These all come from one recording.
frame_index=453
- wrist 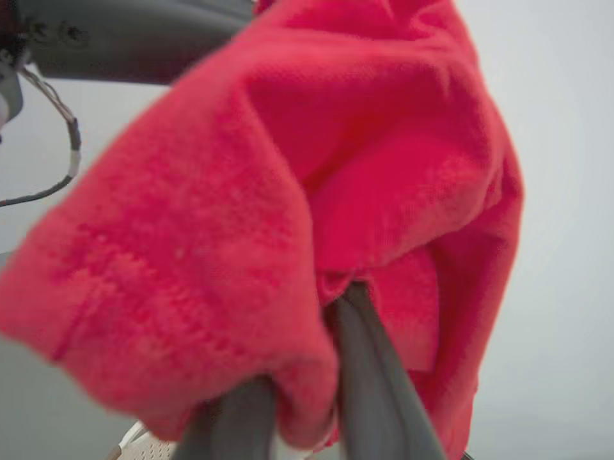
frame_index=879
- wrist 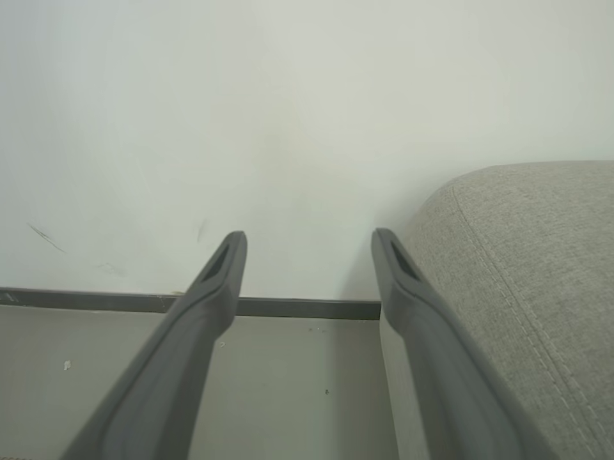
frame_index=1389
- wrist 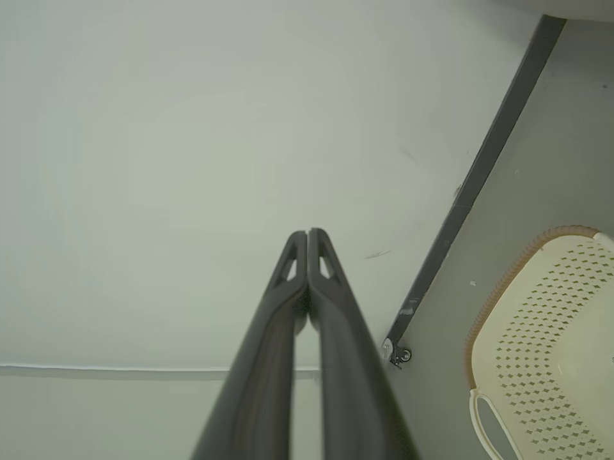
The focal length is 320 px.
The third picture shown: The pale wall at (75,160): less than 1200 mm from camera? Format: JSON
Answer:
{"result": true}
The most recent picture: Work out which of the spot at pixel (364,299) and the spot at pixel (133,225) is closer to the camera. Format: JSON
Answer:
{"result": "spot at pixel (133,225)"}
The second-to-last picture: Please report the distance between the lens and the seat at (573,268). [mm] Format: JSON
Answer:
{"result_mm": 179}
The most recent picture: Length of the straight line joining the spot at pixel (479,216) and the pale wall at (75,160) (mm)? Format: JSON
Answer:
{"result_mm": 768}
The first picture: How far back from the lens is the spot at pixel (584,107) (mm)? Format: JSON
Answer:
{"result_mm": 370}
